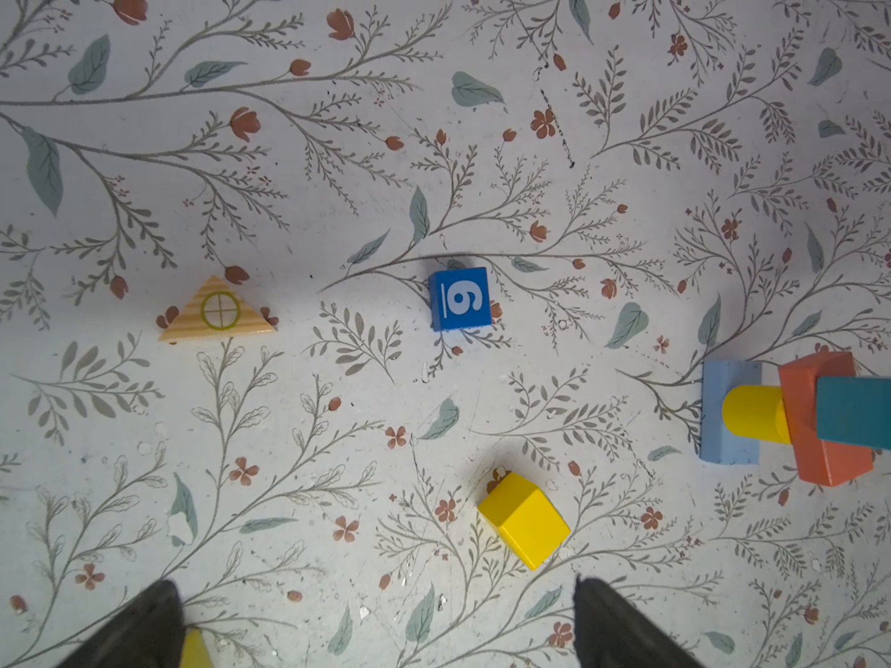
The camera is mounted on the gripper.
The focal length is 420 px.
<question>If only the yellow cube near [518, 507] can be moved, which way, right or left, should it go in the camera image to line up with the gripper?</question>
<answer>left</answer>
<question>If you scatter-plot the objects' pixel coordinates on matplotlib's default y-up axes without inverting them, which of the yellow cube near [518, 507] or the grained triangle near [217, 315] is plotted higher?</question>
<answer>the yellow cube</answer>
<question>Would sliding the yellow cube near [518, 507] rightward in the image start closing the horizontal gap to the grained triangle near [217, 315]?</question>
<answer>no</answer>
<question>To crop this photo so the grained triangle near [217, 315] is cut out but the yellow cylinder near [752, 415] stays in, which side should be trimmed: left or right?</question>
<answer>left</answer>
